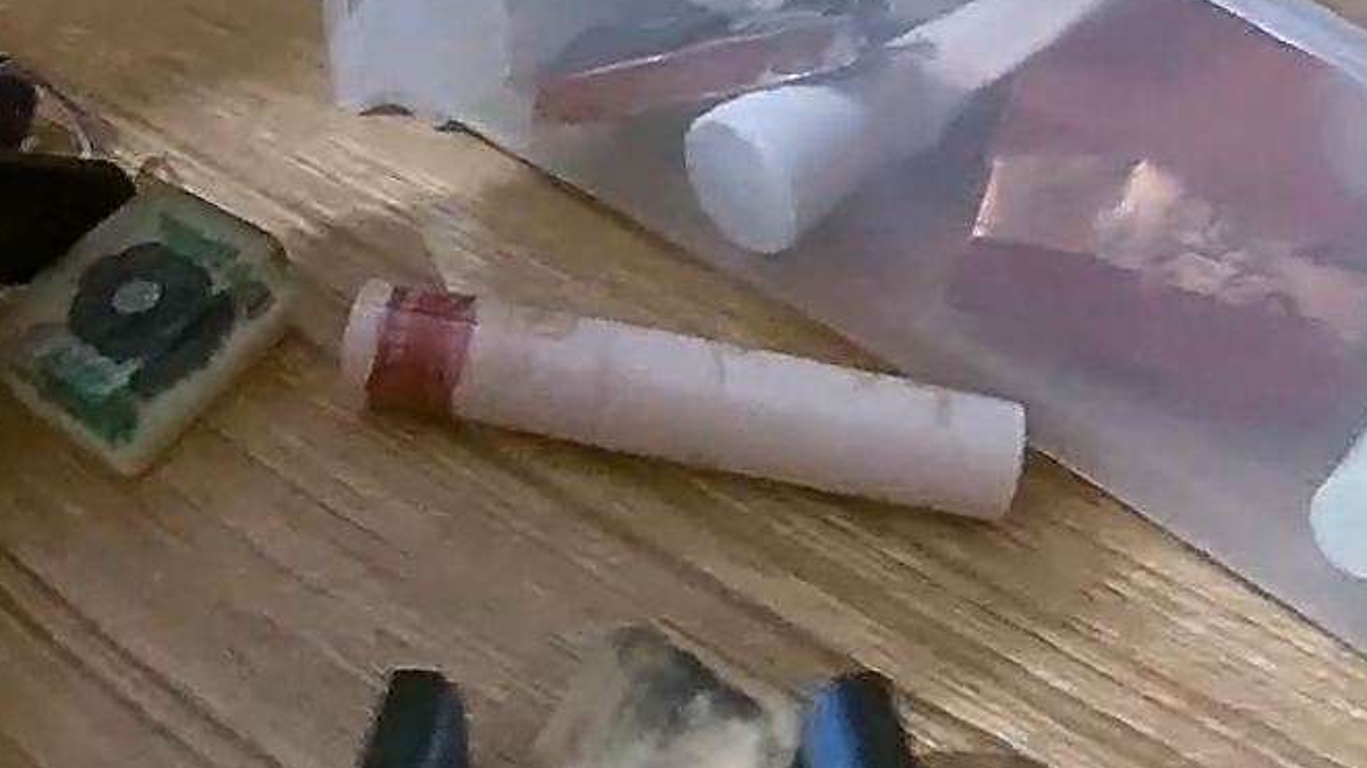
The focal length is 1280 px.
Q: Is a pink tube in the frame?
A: Yep.
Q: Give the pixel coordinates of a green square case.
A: (143, 321)
